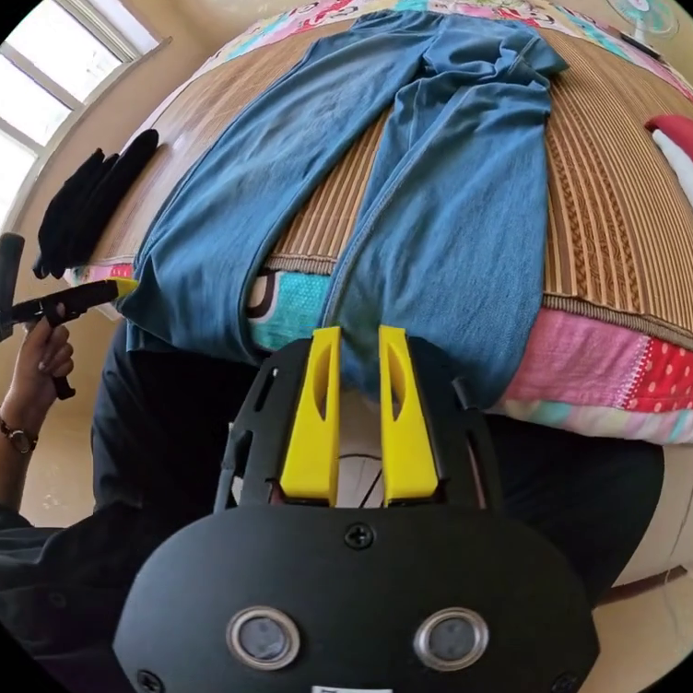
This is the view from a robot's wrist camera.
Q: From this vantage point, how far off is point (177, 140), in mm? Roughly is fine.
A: Around 361 millimeters.
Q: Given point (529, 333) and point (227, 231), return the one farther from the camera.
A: Point (227, 231).
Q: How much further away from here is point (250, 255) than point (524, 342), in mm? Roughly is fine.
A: Around 59 millimeters.
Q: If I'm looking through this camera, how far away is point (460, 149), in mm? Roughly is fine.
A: Around 157 millimeters.
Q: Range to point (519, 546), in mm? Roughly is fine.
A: Around 38 millimeters.
